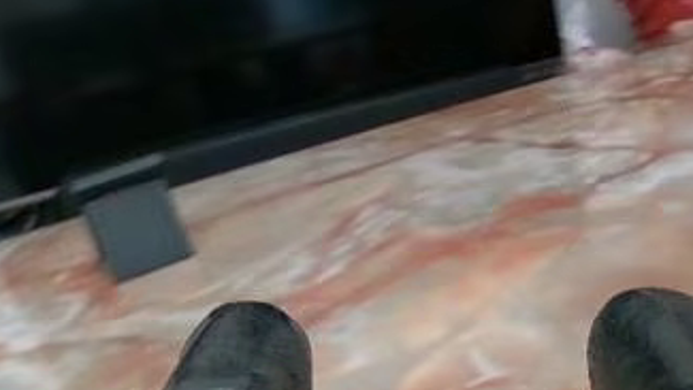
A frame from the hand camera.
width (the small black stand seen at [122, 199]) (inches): 2.4
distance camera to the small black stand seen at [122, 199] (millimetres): 650
